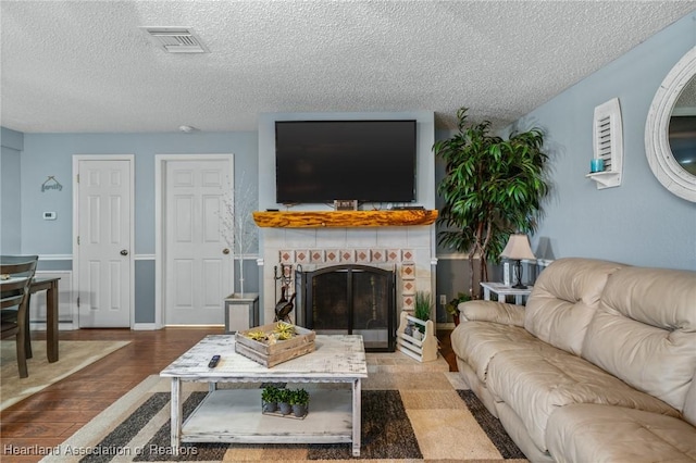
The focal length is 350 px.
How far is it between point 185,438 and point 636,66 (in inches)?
136

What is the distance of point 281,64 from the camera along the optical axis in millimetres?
2498

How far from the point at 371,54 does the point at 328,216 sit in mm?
1485

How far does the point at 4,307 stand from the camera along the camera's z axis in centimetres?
263

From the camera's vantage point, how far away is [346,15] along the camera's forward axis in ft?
6.31

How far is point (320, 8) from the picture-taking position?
1854mm

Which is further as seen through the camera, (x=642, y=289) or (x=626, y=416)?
(x=642, y=289)

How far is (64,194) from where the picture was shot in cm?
433

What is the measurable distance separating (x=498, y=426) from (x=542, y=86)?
8.49 feet

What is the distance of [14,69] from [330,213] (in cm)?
258

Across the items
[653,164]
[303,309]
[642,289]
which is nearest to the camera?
[642,289]

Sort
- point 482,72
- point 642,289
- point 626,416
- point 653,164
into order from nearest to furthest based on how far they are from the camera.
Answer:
point 626,416, point 642,289, point 653,164, point 482,72

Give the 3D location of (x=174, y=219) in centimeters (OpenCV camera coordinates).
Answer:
(-216, -16, 437)

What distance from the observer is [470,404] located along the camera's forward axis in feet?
7.55

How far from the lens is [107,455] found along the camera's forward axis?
1.80m

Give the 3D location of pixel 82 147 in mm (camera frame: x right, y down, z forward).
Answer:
(-3255, -1032, 4301)

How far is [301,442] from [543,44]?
9.00 feet

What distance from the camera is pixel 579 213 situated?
2814mm

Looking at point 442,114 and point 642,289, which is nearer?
point 642,289

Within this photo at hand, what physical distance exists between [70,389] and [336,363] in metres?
2.15

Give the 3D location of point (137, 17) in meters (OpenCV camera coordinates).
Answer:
(-1.16, -1.18, 1.94)

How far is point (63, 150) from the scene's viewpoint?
4.30 meters

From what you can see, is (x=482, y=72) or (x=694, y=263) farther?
(x=482, y=72)
